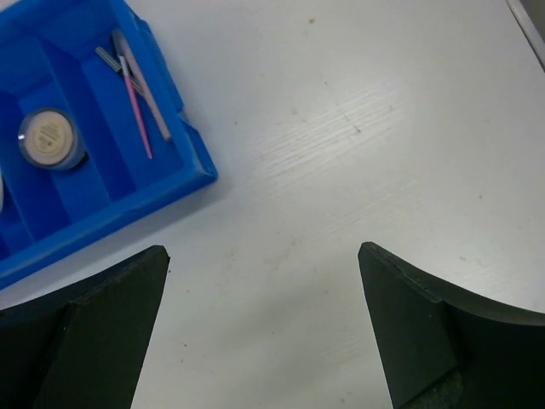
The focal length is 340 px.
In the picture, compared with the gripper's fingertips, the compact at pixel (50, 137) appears higher.
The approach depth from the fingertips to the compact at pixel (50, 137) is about 0.184 meters.
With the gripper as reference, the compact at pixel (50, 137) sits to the left.
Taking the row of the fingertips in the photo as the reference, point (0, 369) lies below it.
